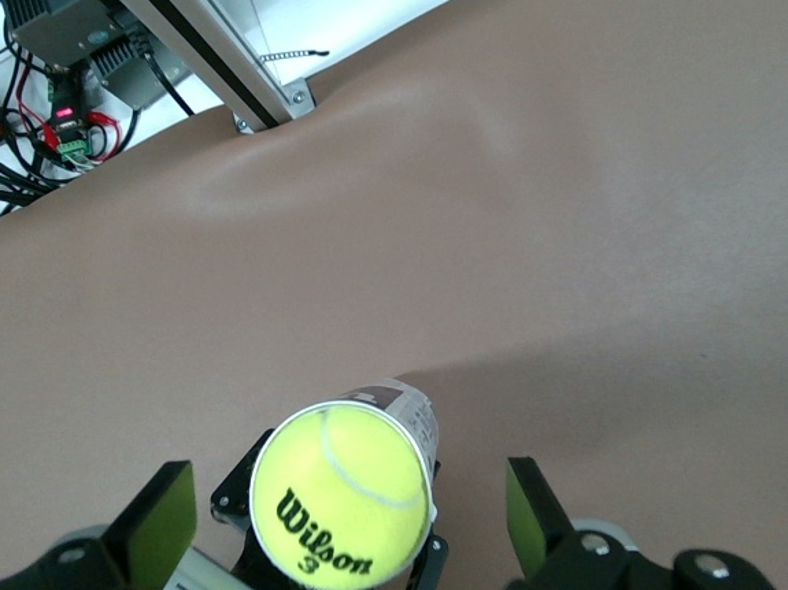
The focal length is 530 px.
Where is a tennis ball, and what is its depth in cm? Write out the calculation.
Position in the image: (337, 492)
Edges: (252, 523), (424, 474)
Size in pixels = sqrt((424 - 252)^2 + (523 - 474)^2) = 179 px
Physical size ≈ 5.2 cm
Distance = focal length * physical size / size in pixels = 530 * 5.2 / 179 = 15.4 cm
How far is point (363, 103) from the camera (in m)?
0.48
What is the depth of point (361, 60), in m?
0.49
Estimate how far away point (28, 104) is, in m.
0.58
